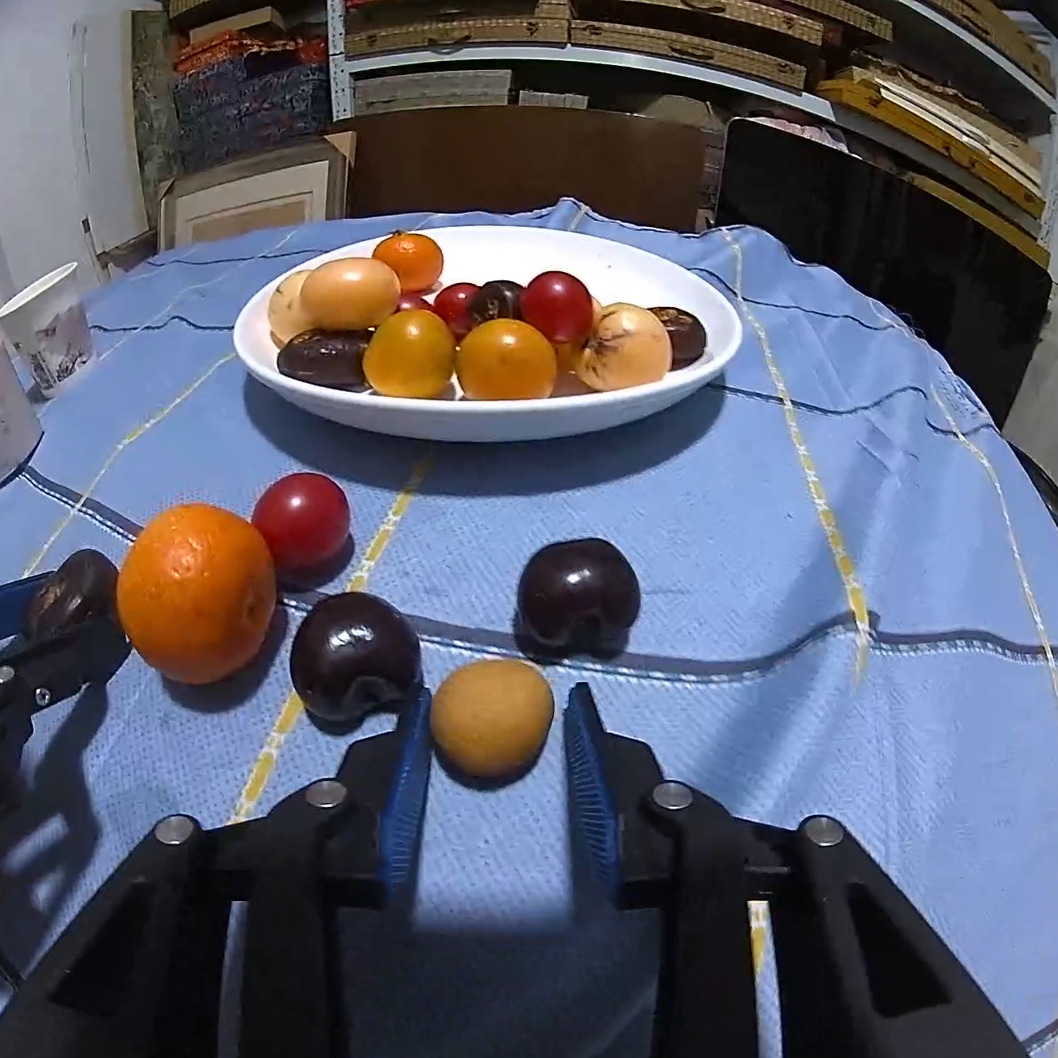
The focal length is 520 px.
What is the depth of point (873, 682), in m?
0.129
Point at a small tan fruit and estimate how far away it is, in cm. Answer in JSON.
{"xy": [490, 715], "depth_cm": 10.6}
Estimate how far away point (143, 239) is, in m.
1.016
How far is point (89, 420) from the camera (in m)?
0.223
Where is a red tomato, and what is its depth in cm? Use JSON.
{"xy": [301, 520], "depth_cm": 13.9}
